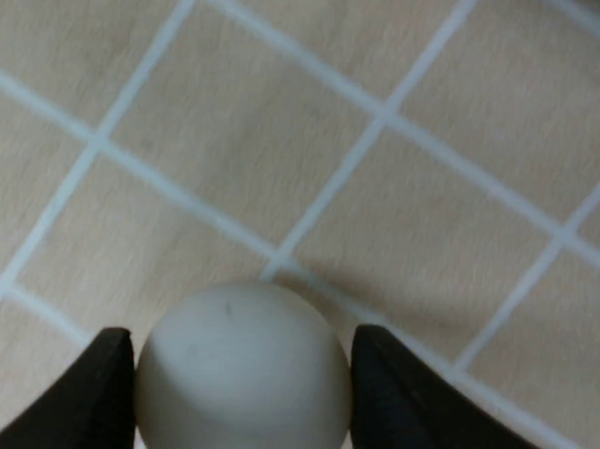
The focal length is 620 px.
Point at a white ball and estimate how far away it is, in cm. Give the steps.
Pixel: (242, 372)
Edge pixels: (138, 365), (348, 365)
Size in pixels = 348 - 138 = 210 px
Actual size: about 3.6 cm
Distance = focal length * actual size / size in pixels = 620 * 3.6 / 210 = 10.6 cm
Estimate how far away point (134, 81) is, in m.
0.130
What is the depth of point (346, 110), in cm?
13.1
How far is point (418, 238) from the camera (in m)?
0.135
